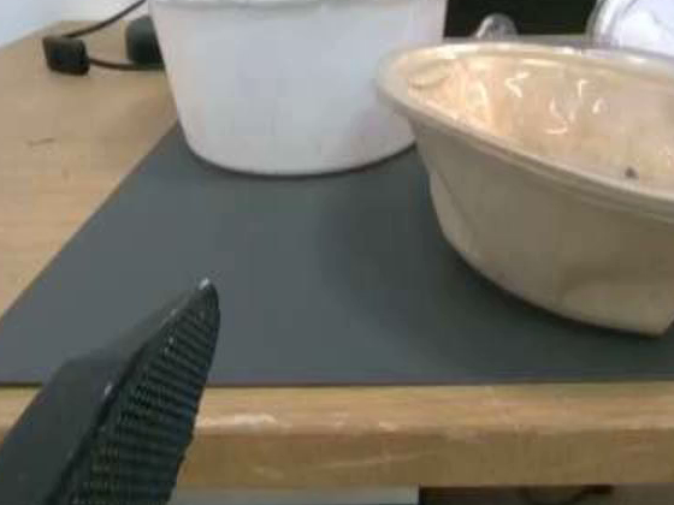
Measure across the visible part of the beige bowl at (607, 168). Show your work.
Physical size ≈ 13.4 cm
Edge pixels: (581, 319), (628, 53)
Apparent size = √((628 - 581)² + (319 - 53)²) = 270 px
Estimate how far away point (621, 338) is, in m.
0.251
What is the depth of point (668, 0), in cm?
42.7
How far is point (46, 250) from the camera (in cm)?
32.6
